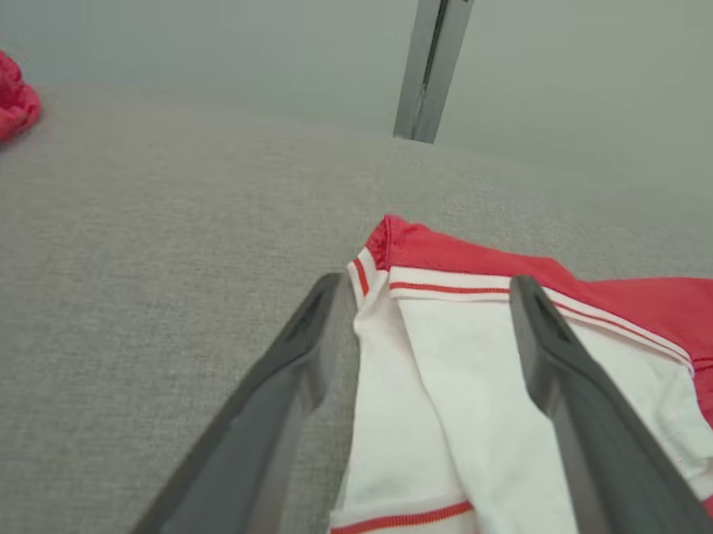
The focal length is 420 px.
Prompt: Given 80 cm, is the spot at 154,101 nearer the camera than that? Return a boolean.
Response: true

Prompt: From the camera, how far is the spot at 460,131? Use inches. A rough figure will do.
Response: Its depth is about 28 in.

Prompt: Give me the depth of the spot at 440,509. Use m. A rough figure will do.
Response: 0.14 m from the camera.

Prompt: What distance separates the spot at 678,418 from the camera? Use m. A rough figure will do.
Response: Depth: 0.16 m.

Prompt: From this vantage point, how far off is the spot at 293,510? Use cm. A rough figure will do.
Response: Around 15 cm.

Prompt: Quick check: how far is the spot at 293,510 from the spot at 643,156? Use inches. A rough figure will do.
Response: I'd say 35 in.

